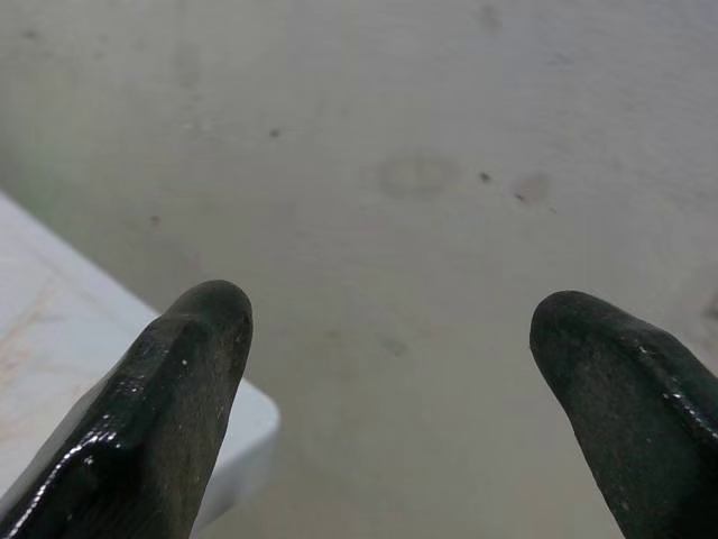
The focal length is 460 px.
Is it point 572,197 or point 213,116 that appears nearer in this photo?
point 572,197

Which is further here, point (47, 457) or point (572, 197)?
point (572, 197)

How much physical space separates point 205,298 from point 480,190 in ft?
1.065

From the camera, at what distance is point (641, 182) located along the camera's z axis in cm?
31.6

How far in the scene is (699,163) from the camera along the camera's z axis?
29.7 cm

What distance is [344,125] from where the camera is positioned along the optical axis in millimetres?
442

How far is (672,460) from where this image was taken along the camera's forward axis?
0.204 feet

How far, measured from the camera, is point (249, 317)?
10.1 centimetres

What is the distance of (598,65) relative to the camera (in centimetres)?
31.7

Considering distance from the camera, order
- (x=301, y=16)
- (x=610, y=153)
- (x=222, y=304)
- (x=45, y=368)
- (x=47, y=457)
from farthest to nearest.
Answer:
(x=301, y=16)
(x=610, y=153)
(x=45, y=368)
(x=222, y=304)
(x=47, y=457)

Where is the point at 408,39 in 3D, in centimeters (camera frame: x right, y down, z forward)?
(3.9, -20.0, 39.1)

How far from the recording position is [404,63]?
15.63 inches

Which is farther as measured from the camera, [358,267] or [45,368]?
[358,267]

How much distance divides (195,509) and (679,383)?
7.7 cm

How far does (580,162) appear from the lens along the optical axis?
33.4 cm

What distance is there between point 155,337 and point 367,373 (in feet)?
1.378

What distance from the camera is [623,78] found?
0.311 m

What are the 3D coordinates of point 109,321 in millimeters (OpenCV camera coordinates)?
(-174, 34, 310)

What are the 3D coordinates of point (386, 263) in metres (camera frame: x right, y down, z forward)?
(0.022, -0.008, 0.442)

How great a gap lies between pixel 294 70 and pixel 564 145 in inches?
10.99

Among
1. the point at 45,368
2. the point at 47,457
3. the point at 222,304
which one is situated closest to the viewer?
the point at 47,457

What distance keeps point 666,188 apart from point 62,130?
972mm
